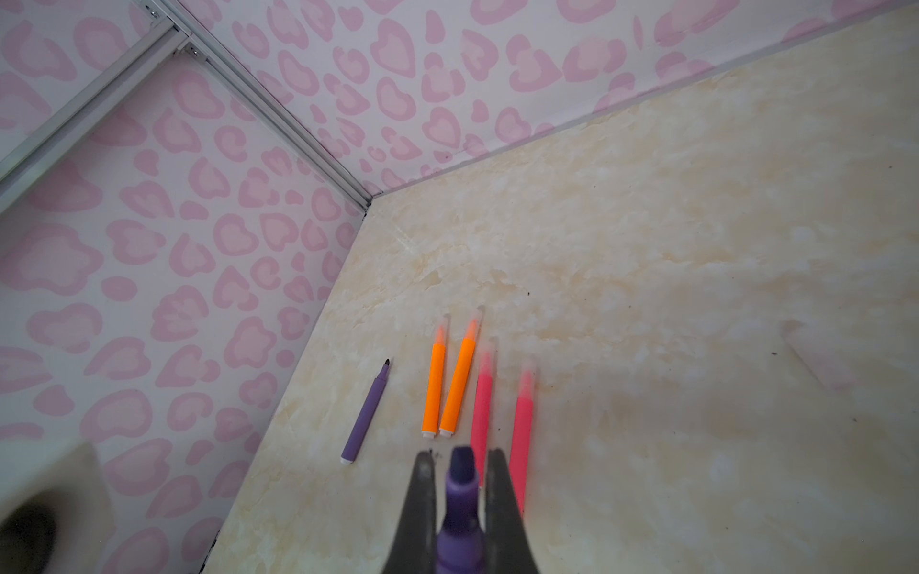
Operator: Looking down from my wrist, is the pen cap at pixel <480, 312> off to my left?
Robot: no
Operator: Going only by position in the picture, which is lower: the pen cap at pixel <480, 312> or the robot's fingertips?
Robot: the robot's fingertips
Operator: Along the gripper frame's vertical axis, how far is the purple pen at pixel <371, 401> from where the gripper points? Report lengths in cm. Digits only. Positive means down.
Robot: 21.5
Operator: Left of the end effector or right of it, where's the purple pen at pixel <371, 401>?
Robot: left
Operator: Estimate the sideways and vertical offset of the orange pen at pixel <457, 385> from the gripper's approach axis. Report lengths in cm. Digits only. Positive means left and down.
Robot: -0.4, 15.3
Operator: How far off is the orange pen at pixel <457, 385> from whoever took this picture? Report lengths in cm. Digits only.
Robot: 34.2
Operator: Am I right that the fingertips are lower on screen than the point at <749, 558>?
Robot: no
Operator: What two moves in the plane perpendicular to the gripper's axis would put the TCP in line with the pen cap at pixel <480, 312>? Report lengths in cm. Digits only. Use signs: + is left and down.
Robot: -3.2, 11.1
